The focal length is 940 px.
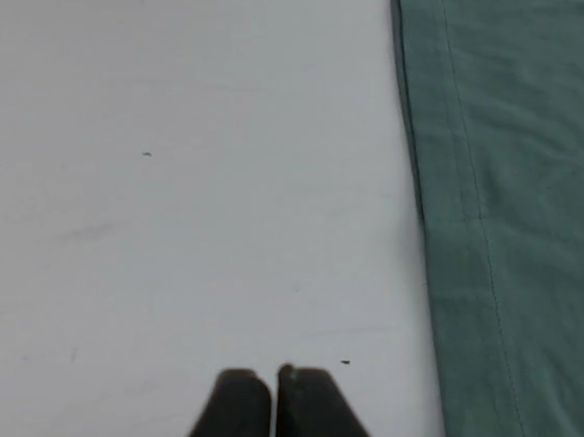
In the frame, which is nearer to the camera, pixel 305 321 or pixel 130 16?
pixel 305 321

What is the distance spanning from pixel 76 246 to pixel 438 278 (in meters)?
0.124

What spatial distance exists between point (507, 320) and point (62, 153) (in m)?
0.180

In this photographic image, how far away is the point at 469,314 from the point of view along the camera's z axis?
1.001 ft

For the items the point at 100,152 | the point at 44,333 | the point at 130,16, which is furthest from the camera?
the point at 130,16

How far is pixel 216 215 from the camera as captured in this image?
34.1cm

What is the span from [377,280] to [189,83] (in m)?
0.138

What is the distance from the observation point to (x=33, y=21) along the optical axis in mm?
443

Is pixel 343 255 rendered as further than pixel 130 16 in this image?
No

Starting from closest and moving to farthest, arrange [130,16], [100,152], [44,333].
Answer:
[44,333] < [100,152] < [130,16]

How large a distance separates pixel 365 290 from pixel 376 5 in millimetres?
196

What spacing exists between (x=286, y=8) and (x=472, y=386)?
9.34 inches

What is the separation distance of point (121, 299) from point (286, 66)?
0.154m

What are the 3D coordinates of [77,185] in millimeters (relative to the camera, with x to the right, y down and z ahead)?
(-81, -13, 352)

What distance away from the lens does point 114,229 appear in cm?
33.3

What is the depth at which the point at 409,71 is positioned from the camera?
1.353 ft

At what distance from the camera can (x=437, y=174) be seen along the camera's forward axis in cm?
36.0

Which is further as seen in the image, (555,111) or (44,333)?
(555,111)

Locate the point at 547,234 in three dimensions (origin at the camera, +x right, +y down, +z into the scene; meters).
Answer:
(0.090, 0.005, 0.336)

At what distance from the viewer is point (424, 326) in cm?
30.4

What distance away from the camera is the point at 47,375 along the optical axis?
0.283m

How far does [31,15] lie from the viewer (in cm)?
44.8

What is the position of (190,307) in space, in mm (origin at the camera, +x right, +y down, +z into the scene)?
(-33, 29, 306)
